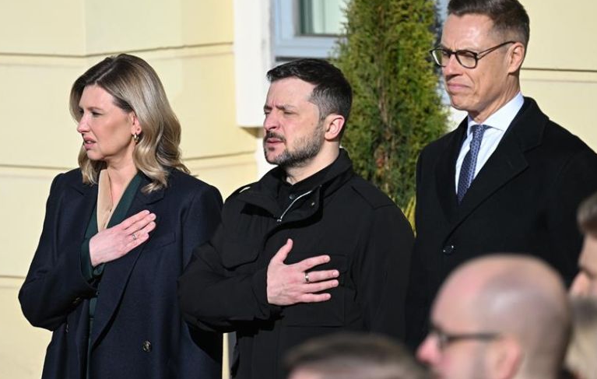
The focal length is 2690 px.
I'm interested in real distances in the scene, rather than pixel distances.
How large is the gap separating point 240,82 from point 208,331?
6.19m

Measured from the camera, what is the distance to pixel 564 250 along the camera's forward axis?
7881 millimetres

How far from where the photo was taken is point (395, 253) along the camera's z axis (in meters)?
8.67

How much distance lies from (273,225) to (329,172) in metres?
0.26

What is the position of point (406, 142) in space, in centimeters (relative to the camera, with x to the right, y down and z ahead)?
(54, -24, 1339)

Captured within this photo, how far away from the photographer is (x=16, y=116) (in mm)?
14465

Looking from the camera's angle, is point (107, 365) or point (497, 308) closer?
point (497, 308)

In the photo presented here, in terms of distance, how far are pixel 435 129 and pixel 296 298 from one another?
16.3ft

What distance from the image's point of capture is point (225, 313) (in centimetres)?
869

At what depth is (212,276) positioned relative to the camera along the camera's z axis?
354 inches

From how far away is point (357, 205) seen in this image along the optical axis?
8.78 m

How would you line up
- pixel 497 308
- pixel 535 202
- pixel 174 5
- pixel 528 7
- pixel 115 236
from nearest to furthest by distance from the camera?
pixel 497 308 → pixel 535 202 → pixel 115 236 → pixel 528 7 → pixel 174 5

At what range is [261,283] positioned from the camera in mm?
8525

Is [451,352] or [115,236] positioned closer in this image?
[451,352]

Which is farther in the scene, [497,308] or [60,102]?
[60,102]

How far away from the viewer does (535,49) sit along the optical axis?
12.4 m

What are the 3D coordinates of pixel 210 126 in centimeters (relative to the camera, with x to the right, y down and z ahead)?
(-49, -35, 1509)

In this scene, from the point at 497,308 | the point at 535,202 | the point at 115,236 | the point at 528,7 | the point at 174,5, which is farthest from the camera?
the point at 174,5

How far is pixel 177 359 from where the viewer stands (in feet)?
31.7

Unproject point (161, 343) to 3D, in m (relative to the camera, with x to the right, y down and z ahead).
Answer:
(-0.49, 0.55, 9.60)

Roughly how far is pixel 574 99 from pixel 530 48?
0.38m

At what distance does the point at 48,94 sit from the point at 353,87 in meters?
1.80

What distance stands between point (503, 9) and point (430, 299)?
93cm
